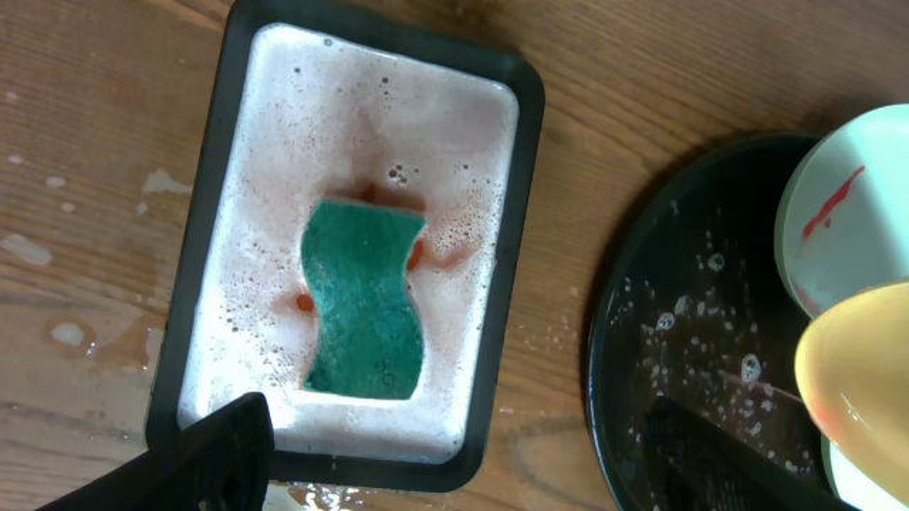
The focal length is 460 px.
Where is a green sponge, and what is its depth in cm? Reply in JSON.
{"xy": [361, 234], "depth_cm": 27.7}
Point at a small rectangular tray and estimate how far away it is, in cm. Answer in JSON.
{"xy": [408, 480], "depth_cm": 28.2}
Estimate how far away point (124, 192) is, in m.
0.270
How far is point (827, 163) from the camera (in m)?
0.348
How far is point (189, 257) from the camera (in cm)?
25.9
